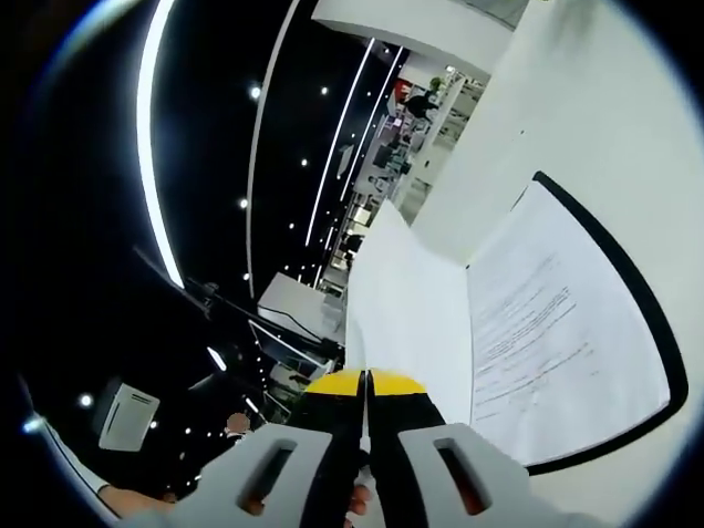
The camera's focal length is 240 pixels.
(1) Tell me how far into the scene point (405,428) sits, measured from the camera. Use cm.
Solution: Its depth is about 6.1 cm.
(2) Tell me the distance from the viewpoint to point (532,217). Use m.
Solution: Looks like 0.214 m.
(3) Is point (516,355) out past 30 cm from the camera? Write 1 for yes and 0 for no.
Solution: 0
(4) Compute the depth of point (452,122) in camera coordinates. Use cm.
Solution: 356.2 cm, roughly.
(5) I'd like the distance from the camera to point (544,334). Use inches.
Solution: The depth is 5.6 in.
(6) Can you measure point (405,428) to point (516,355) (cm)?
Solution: It comes to 17.3 cm.
